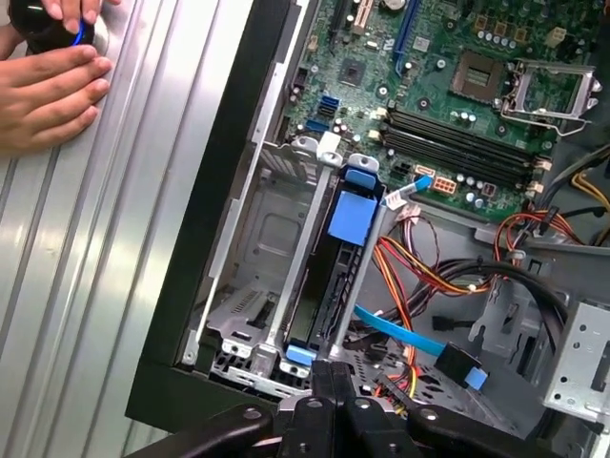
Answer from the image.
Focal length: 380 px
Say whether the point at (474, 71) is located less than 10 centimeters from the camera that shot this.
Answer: no
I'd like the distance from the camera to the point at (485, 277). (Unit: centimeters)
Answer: About 32.7 centimeters.
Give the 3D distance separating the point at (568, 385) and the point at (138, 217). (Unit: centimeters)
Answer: 37.1 centimeters
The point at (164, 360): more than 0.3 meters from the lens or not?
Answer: no
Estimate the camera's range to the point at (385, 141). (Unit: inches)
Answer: Its depth is about 13.5 inches.
